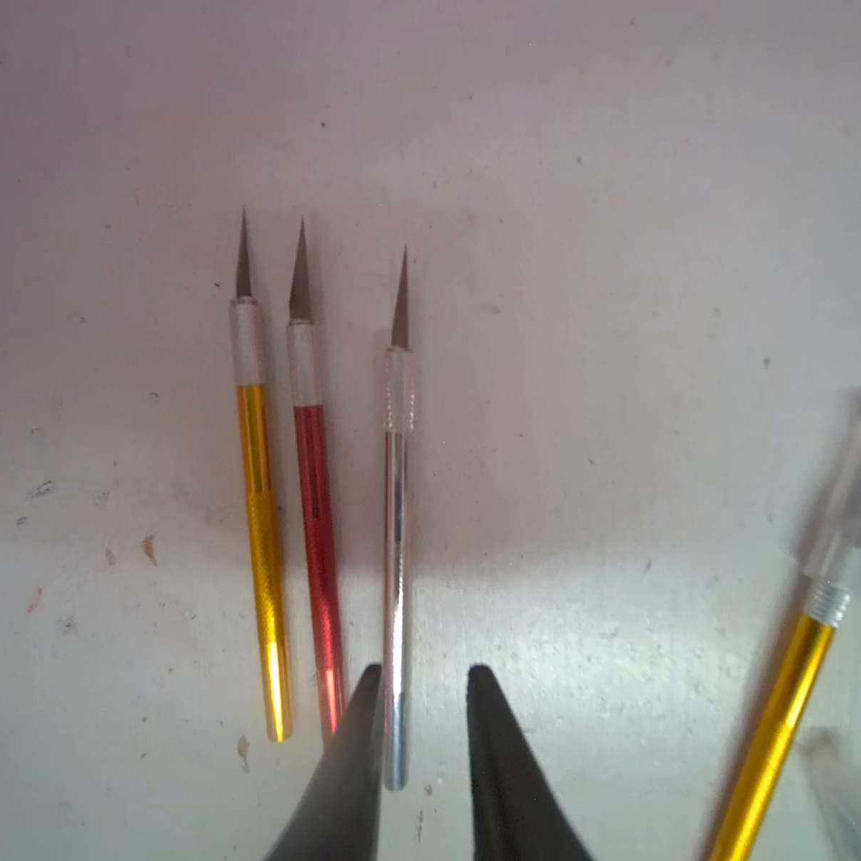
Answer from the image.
The alignment correction needed for the bare knives at (318, 537) in the gripper's frame is 29 millimeters left and 4 millimeters up.
The forward distance from the fingertips along the tool axis to the bare knives at (318, 537) is 41 millimeters.
Looking down the gripper's axis, the fingertips are behind the silver knife at (394, 566) by 40 millimeters.
